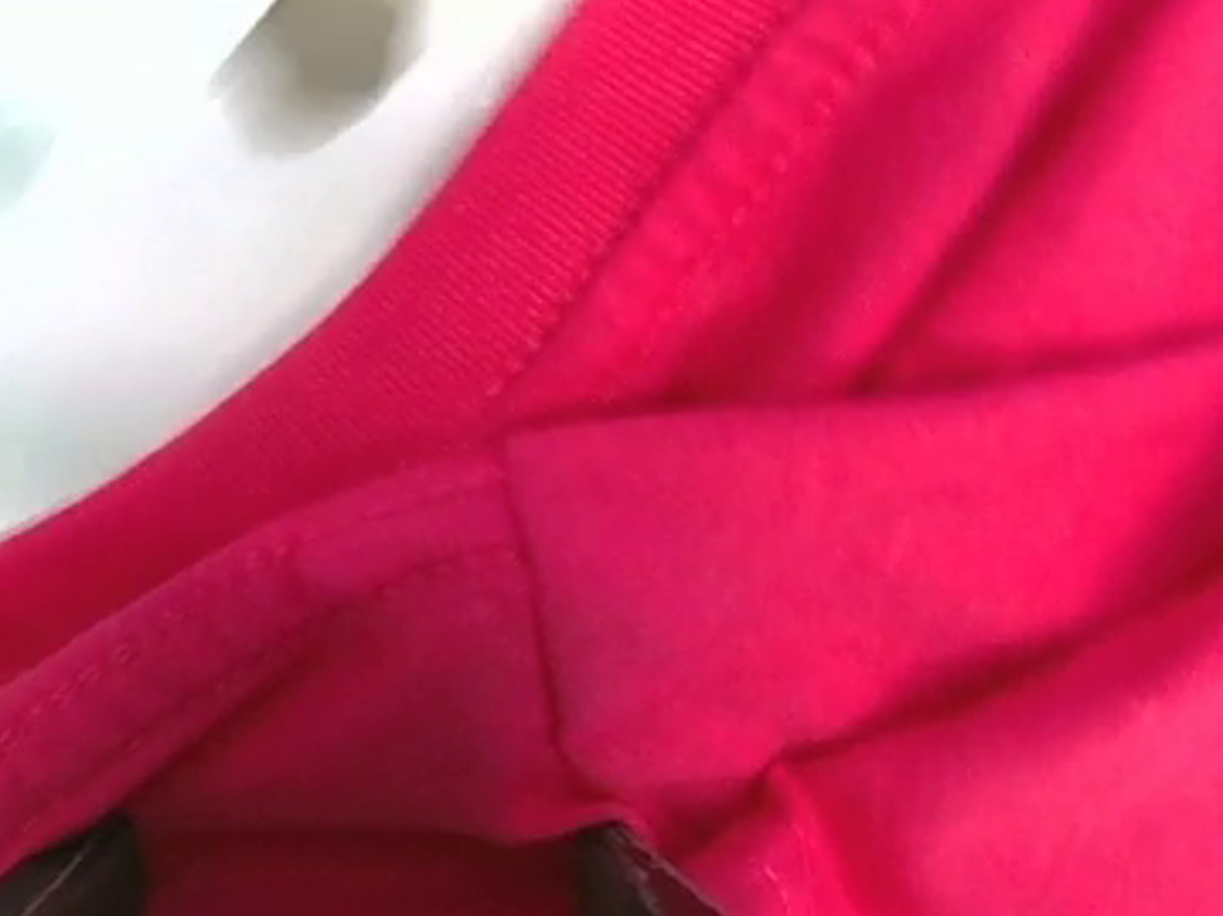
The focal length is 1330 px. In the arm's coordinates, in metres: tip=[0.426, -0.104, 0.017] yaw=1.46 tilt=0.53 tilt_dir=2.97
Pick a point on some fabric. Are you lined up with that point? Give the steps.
Fabric: at (894, 461)
Spot straight below the gripper: (354, 846)
Gap right in the picture ≈ 0.054 m
Gap up in the picture ≈ 0.044 m
Picture right, in the arm's axes = (cos(yaw), sin(yaw)) = (cos(1.46), sin(1.46)) = (0.111, 0.994)
Picture up, in the arm's axes = (-sin(yaw), cos(yaw)) = (-0.994, 0.111)
Move = gap right × picture right + gap up × picture up = 0.054 × (0.111, 0.994) + 0.044 × (-0.994, 0.111) = (-0.038, 0.059) m
New position = tip + move = (0.426, -0.104) + (-0.038, 0.059) = (0.388, -0.045) m
Length of the move = √((-0.038)² + 0.059²) = 0.070 m
Lined up (within 0.02 m)? 0.070 ≥ 0.02, so no
